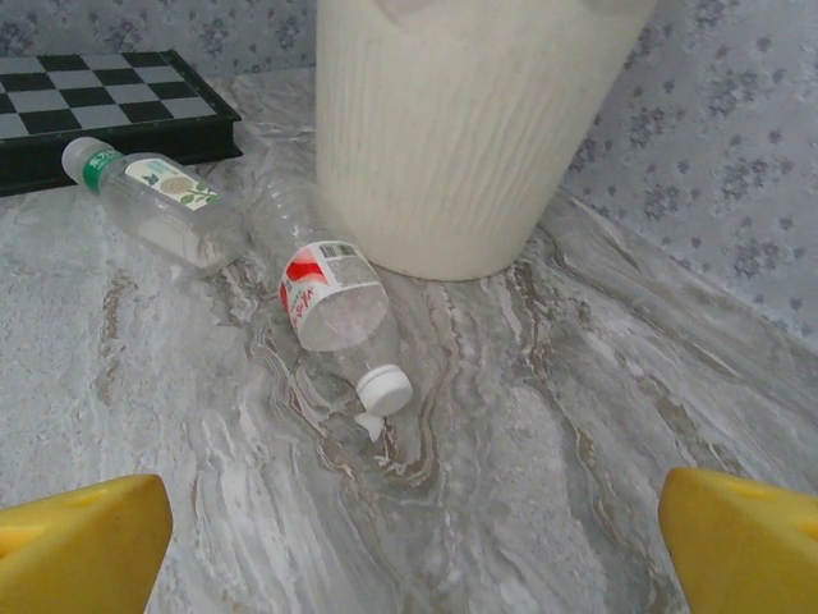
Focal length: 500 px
side shift to align with the bottle @ (x=162, y=205) (centimetres; use signs: + is right): -17.9
lateral correction for the white cap @ (x=385, y=389) (centimetres; count right as positive): -1.5
